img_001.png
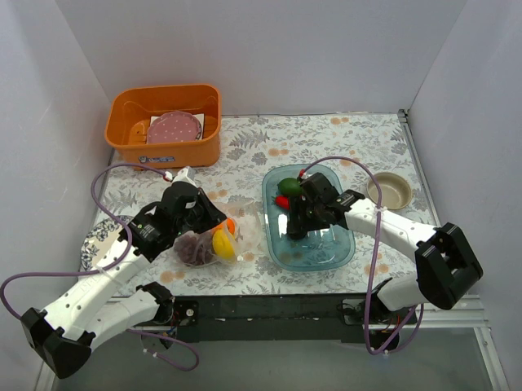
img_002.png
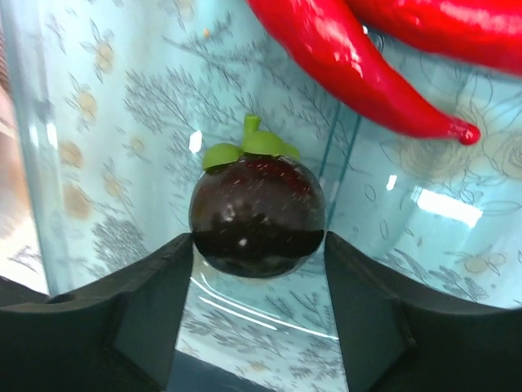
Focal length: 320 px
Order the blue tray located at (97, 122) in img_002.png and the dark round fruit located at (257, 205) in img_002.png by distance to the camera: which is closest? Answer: The dark round fruit.
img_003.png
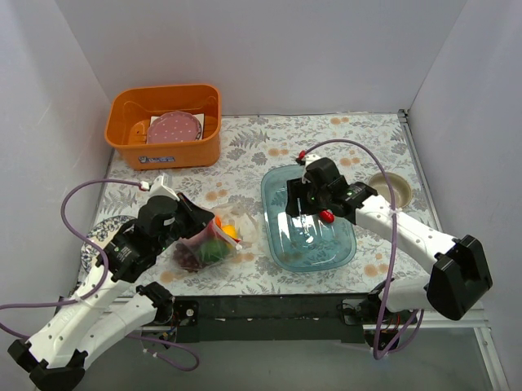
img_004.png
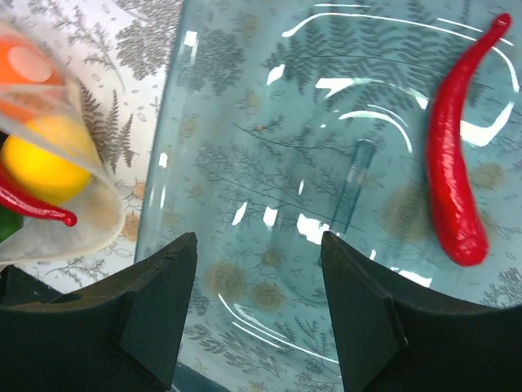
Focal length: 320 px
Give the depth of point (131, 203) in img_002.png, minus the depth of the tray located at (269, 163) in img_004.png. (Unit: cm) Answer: -3.5cm.
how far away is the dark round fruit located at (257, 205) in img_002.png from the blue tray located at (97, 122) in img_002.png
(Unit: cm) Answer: ~14.6cm.
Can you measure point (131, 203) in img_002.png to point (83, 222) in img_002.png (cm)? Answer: ~5.4cm.
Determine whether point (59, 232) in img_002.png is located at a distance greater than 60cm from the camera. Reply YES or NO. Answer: NO.
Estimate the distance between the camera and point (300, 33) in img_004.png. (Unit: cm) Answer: ~24.1cm.
